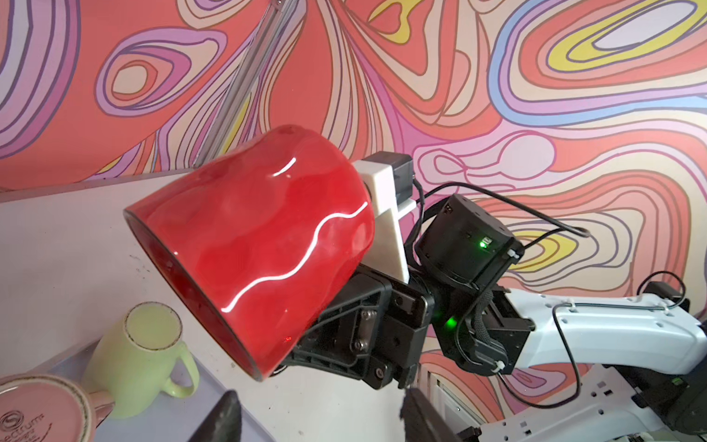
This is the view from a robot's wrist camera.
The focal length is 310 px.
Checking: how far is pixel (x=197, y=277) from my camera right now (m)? 0.10
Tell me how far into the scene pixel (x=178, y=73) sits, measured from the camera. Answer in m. 0.58
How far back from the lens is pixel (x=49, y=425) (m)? 0.19
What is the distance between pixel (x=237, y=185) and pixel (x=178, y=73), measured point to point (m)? 0.60
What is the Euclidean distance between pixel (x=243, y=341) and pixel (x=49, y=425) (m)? 0.22
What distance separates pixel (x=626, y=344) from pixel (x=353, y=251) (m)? 0.35
